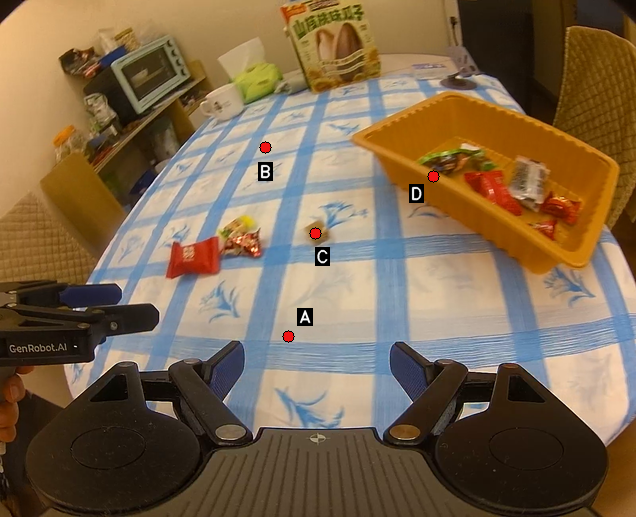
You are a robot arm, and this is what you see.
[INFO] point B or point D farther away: Point B.
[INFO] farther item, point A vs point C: Point C.
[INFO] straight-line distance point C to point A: 0.11 m.
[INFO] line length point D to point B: 0.36 m.
